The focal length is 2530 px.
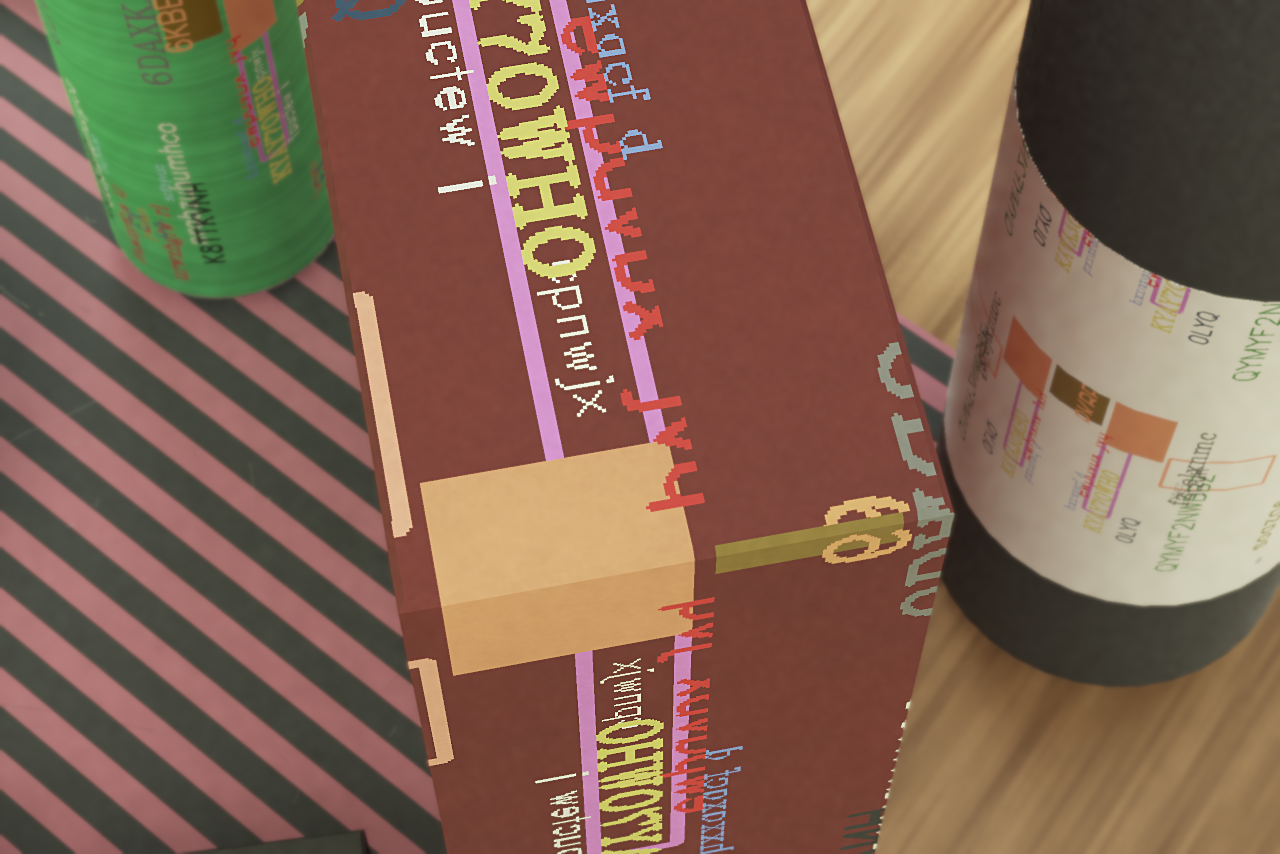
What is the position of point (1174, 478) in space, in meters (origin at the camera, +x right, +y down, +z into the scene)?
(0.093, 0.009, 0.439)

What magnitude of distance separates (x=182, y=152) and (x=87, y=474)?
0.078 meters

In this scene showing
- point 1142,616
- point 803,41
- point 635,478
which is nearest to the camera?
point 635,478

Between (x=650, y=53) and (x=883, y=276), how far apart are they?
0.035 metres

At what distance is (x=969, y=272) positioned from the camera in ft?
1.865

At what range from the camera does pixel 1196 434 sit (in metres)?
0.425

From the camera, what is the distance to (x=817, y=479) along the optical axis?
236 mm

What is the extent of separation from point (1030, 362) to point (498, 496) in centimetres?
21.6

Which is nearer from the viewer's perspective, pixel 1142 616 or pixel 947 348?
pixel 1142 616

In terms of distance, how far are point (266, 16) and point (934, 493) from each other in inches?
11.25

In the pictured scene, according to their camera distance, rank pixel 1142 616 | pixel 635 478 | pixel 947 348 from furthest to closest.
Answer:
1. pixel 947 348
2. pixel 1142 616
3. pixel 635 478

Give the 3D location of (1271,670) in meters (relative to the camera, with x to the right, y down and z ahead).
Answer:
(0.130, 0.050, 0.521)

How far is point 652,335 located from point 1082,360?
19.1 centimetres

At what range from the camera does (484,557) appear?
0.762 feet

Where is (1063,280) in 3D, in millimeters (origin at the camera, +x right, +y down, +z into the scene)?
(68, -24, 409)

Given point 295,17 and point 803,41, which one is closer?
point 803,41

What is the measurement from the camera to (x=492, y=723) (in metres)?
0.257

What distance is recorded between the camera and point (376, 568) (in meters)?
0.532

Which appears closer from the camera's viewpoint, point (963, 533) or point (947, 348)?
point (963, 533)

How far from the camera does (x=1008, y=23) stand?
1.975 ft

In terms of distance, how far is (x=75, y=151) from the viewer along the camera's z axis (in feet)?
1.916

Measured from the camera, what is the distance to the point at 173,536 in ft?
1.758

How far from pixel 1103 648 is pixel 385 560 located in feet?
0.491
